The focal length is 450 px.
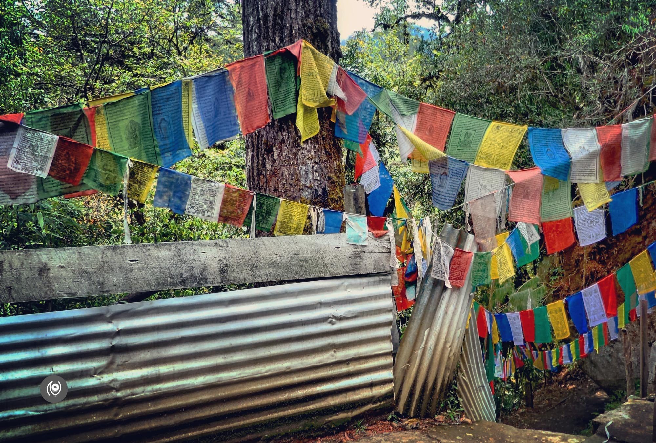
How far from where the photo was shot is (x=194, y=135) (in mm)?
3180

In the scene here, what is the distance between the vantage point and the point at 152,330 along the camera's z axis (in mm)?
2479

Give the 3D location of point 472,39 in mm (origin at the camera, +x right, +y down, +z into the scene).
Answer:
(2719, -3434, 8422)

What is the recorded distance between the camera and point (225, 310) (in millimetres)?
2664

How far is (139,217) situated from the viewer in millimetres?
6480

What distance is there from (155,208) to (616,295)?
255 inches

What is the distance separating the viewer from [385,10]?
1350 cm

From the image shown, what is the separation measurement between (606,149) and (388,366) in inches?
113

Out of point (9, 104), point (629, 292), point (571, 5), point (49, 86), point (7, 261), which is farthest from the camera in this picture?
point (49, 86)

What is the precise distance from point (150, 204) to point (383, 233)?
515 centimetres

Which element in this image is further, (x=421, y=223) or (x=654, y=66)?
(x=654, y=66)

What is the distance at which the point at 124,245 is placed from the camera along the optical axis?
7.89 ft

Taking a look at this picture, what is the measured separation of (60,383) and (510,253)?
4100 millimetres

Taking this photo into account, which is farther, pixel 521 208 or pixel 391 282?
pixel 521 208

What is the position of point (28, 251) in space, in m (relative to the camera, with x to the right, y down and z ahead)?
(-1.52, 0.15, 2.26)

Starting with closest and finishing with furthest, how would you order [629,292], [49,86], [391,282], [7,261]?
[7,261] < [391,282] < [629,292] < [49,86]

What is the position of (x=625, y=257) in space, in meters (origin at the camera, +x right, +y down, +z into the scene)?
(4.95, 0.60, 7.42)

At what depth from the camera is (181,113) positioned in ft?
10.1

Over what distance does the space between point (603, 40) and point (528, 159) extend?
210 cm

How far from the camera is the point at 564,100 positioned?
25.3ft

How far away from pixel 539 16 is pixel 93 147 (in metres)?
7.73

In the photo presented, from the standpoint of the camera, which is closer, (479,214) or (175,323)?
(175,323)

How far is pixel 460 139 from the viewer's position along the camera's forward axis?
386 cm
